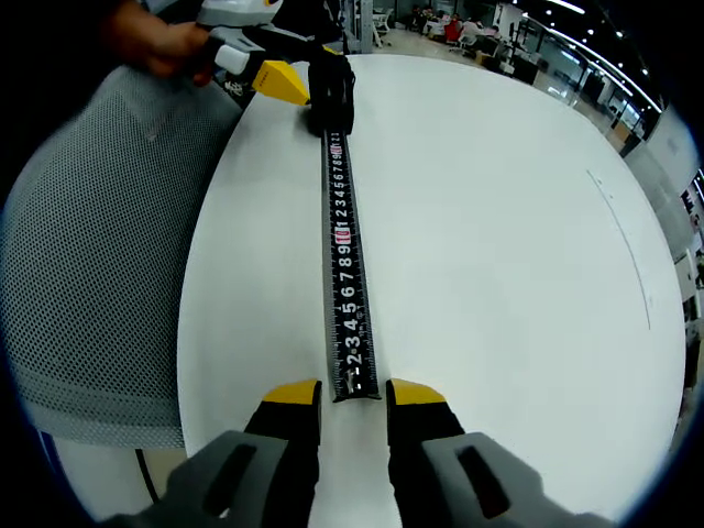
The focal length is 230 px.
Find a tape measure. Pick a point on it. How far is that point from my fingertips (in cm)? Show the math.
Where the fingertips would meet: at (363, 378), depth ~ 12.5 cm
Tape measure: at (348, 319), depth ~ 13.4 cm
Forward = object depth - fingertip depth = 13.4 - 12.5 = 0.9 cm
Right of the fingertips ~ -0.9 cm
Down from the fingertips ~ -3.4 cm
Distance = sqrt(forward**2 + right**2 + down**2) = sqrt(0.9**2 + (-0.9)**2 + (-3.4)**2) = 3.6 cm
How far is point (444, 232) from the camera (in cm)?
17.0
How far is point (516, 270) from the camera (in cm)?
15.7
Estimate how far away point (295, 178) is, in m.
0.20
